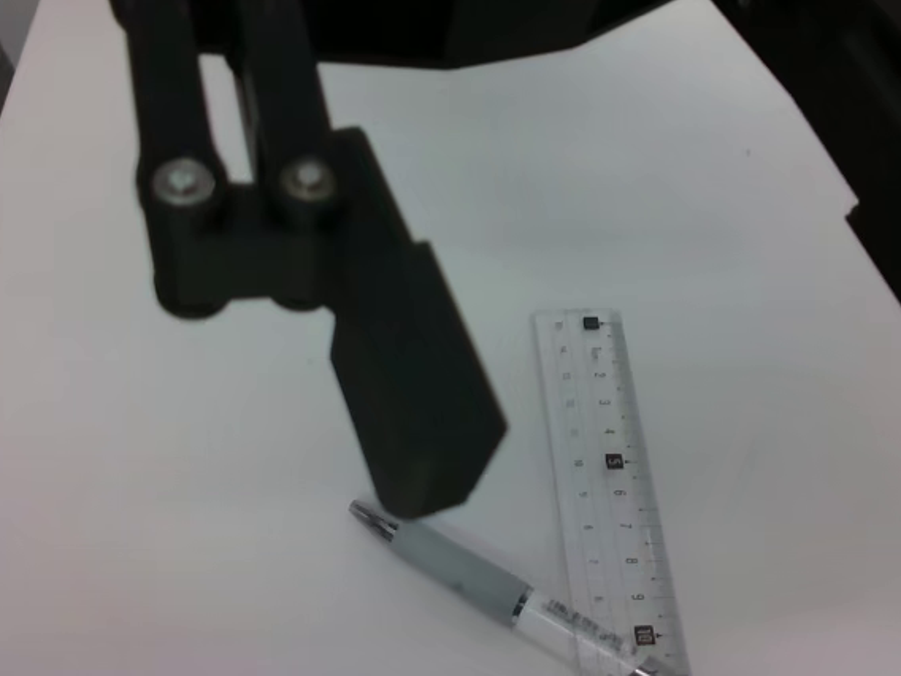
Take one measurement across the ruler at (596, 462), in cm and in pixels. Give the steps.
Real size ≈ 10.2 cm
Endpoints: (568, 312), (631, 640)
Size in pixels = √((631 − 568)² + (640 − 312)²) = 334 px
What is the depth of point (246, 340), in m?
0.304
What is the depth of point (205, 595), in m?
0.261
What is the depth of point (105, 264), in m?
0.319
